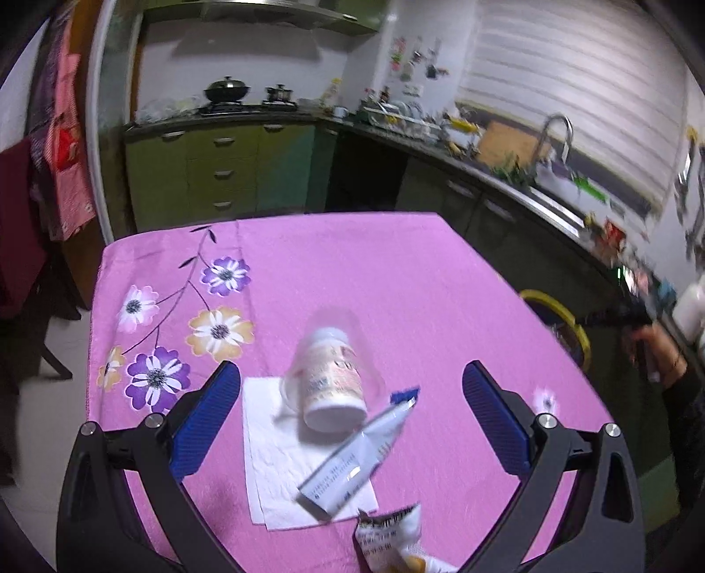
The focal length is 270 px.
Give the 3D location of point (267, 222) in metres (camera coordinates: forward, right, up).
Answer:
(0.402, -0.129, 0.105)

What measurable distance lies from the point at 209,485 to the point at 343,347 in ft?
0.520

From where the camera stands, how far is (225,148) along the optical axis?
1.388 metres

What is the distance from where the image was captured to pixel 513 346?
32.0 centimetres

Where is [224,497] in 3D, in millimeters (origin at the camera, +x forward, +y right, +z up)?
(139, -93, -154)

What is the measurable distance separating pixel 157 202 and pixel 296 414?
5.744 ft

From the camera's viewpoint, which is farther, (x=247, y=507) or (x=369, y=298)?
(x=369, y=298)

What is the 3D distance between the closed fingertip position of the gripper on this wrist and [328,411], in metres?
0.068

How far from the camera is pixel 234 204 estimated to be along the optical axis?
1.678 meters

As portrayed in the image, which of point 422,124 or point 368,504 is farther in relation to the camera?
point 422,124

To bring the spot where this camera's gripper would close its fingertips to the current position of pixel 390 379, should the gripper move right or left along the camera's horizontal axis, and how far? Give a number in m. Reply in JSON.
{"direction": "right", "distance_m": 0.040}

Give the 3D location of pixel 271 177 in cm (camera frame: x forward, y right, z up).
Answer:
(170.4, -54.4, 77.1)

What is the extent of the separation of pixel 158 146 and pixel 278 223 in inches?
56.29

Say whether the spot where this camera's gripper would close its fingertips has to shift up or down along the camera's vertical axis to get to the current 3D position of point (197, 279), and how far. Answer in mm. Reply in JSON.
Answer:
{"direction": "up", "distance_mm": 47}

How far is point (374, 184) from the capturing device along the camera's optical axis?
4.393 ft

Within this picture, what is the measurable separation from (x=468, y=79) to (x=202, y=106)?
1.868 m

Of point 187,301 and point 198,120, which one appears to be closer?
point 187,301

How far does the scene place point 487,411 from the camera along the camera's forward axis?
0.269 ft

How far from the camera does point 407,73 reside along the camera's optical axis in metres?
1.482

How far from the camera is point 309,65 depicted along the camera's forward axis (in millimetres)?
1674

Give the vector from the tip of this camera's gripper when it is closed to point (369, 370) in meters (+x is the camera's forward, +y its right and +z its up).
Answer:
(0.129, 0.020, -0.045)

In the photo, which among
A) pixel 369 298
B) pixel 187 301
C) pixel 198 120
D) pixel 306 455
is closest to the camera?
pixel 306 455

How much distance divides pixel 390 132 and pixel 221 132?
102.0cm

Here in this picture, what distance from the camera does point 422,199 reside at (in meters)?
1.103

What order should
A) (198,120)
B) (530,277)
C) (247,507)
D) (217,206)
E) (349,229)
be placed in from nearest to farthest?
(247,507) < (349,229) < (530,277) < (198,120) < (217,206)

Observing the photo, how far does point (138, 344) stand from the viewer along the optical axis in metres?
0.216

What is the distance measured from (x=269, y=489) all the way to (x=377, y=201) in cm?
136.5
